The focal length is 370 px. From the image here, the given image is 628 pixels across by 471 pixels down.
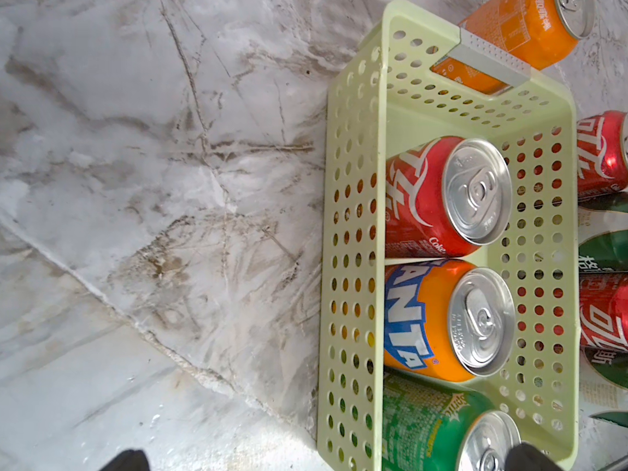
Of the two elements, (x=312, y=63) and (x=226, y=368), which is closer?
(x=226, y=368)

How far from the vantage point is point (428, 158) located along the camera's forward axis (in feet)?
0.641

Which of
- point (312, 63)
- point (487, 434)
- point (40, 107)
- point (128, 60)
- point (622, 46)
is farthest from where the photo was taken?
point (622, 46)

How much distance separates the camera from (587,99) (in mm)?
499

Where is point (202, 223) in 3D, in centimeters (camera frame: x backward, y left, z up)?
(-24.3, 7.2, 0.6)

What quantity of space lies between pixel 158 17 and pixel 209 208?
0.378 ft

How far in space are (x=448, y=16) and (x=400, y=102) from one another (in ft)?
0.415

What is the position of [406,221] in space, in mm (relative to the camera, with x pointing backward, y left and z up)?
(-201, -51, 7)

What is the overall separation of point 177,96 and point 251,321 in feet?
0.477

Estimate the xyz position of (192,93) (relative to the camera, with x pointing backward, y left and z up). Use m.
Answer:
(-0.248, 0.079, 0.086)

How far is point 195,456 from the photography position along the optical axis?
228 mm

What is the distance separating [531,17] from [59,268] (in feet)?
1.123

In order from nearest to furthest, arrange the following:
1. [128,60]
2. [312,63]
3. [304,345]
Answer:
1. [128,60]
2. [304,345]
3. [312,63]

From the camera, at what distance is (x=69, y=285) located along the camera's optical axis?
0.678 feet

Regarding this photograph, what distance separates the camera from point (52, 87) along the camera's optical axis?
21.2 cm

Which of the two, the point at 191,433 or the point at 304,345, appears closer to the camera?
the point at 191,433

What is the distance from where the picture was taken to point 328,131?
0.947 feet

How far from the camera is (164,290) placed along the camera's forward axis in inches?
9.00

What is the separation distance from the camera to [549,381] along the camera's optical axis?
308 millimetres

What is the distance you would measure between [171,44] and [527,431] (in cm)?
39.4

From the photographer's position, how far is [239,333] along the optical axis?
248mm

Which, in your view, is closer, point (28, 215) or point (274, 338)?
point (28, 215)

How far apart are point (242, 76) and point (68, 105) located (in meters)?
0.107
